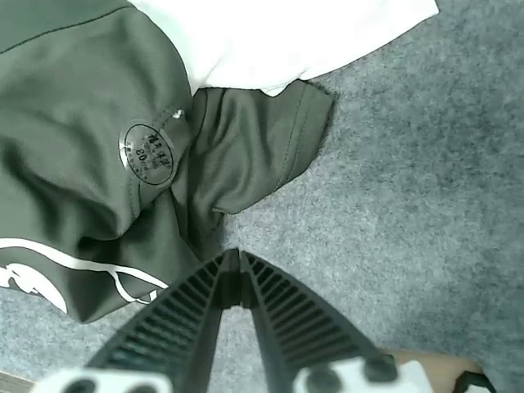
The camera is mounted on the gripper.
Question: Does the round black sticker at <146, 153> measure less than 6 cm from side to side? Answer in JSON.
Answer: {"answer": true}

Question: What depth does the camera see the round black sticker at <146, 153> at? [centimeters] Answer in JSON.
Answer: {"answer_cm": 18.3}

